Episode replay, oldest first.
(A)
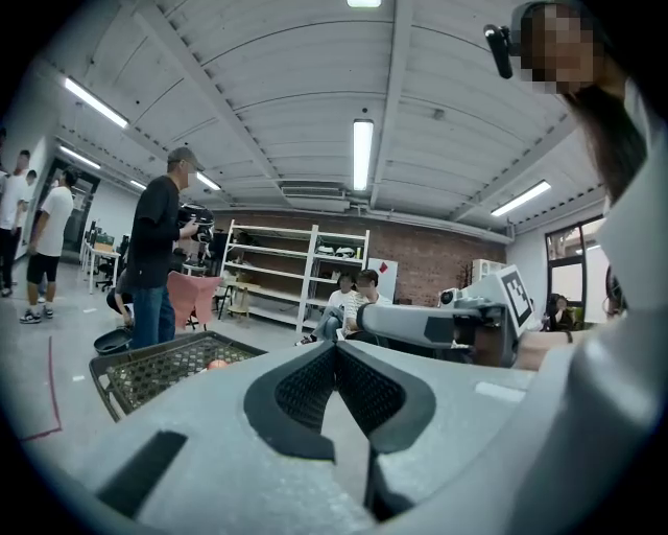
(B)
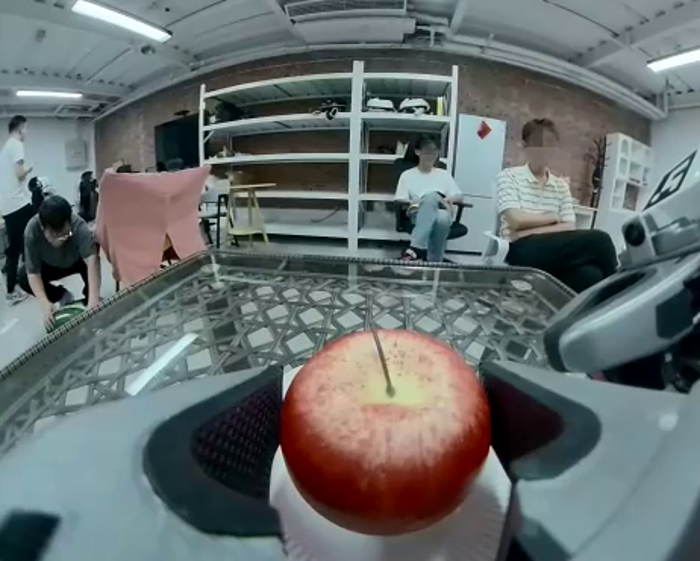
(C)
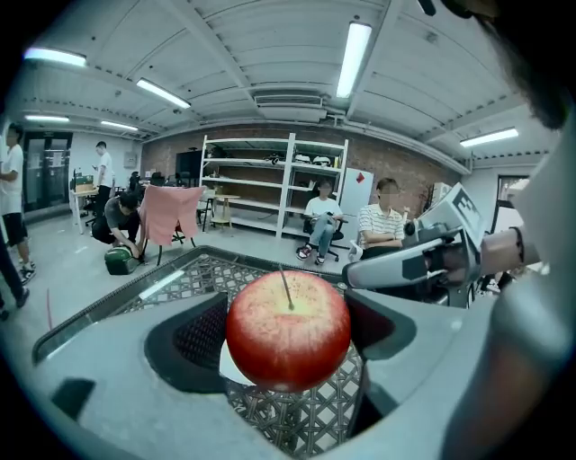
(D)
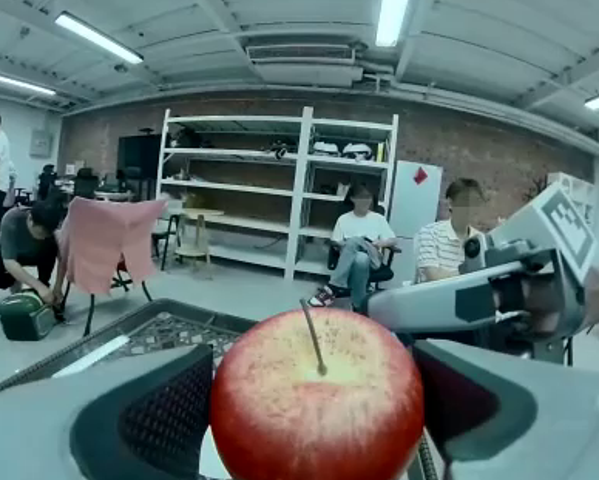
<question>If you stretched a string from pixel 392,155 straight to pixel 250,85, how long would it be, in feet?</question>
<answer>7.8 ft</answer>
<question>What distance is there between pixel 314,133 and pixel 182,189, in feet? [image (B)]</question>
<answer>7.4 ft</answer>
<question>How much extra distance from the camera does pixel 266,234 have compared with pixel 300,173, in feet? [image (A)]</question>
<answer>2.5 ft</answer>
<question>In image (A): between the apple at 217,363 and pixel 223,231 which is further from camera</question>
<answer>pixel 223,231</answer>
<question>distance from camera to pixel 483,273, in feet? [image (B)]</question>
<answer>1.1 ft</answer>
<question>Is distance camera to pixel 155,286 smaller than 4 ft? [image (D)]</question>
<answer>nope</answer>
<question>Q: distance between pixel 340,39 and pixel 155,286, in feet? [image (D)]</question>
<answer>11.1 ft</answer>
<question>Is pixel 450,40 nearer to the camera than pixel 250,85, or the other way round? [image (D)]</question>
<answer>pixel 450,40</answer>
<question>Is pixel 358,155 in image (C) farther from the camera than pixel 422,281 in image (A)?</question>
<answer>nope</answer>
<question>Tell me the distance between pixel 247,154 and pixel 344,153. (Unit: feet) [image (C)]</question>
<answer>7.4 ft</answer>
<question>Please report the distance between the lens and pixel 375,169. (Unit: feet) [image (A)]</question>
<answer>7.8 ft</answer>
